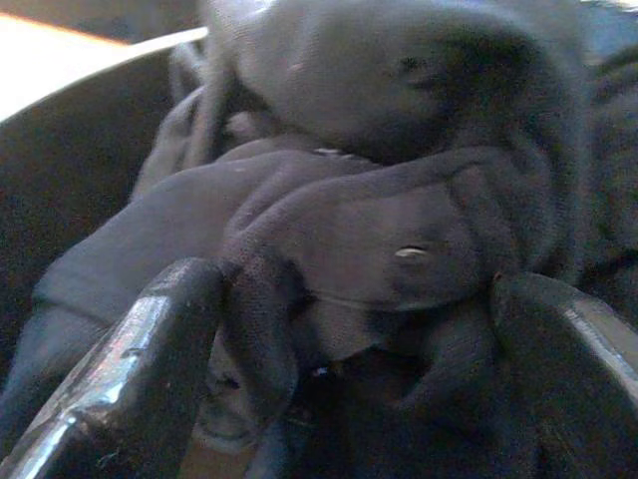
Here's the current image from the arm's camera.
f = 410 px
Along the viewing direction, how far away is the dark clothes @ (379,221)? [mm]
99 millimetres.
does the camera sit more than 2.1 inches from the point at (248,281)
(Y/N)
Y.
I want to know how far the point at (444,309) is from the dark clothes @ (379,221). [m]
0.028 metres.
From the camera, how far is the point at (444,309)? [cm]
10.2 centimetres.
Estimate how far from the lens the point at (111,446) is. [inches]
2.2 inches.
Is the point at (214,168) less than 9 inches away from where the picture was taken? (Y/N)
Y.
